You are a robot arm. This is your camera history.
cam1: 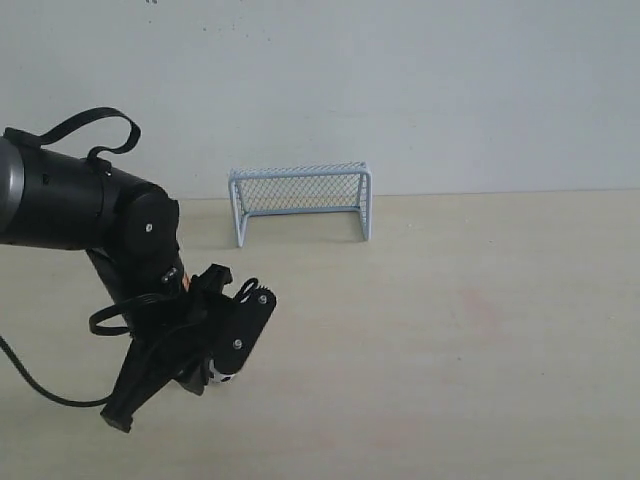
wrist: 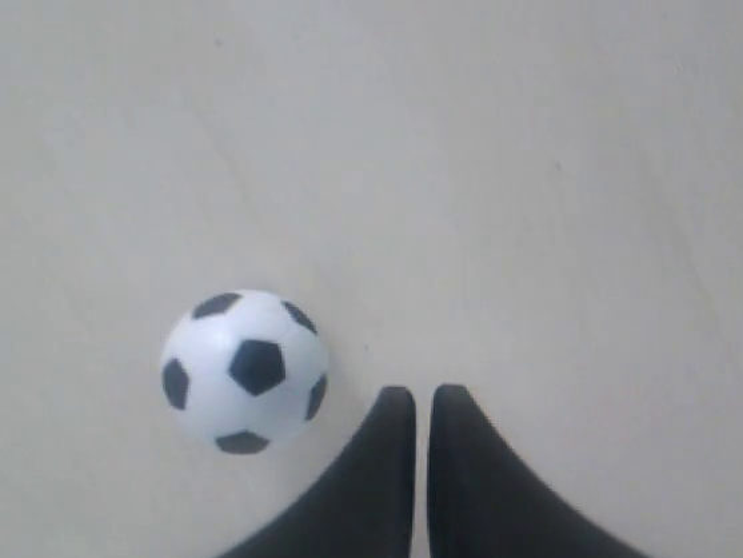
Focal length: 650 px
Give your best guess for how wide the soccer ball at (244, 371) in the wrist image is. about 32 millimetres
